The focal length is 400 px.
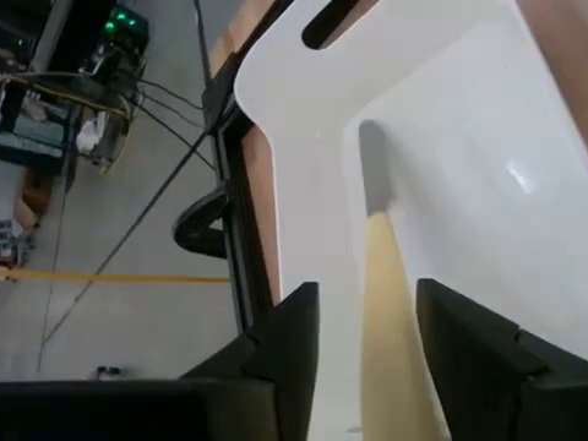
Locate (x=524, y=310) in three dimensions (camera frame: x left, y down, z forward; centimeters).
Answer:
(-8.4, 3.3, 13.7)

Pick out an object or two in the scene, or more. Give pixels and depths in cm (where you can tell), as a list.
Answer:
- yellow-handled knife [392, 305]
- white tray [545, 184]: 14.1 cm

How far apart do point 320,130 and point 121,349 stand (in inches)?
106.08

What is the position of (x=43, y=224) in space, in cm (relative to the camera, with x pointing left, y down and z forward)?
(295.1, 5.2, 492.4)

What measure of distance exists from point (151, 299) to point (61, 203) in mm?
2764

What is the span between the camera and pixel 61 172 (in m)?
4.734

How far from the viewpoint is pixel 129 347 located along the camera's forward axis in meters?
2.469

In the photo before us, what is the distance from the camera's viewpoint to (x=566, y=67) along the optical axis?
146mm

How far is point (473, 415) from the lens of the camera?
0.232 ft

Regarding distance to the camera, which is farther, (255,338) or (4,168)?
(4,168)

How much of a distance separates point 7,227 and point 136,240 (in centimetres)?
317.2

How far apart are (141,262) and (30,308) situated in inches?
88.90

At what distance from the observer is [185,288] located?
2.113 m

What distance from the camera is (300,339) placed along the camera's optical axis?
0.250 ft

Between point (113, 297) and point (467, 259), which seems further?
point (113, 297)

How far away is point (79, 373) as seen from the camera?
9.999 feet

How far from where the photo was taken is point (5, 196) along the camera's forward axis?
15.880 feet

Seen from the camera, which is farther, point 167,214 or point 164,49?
point 164,49
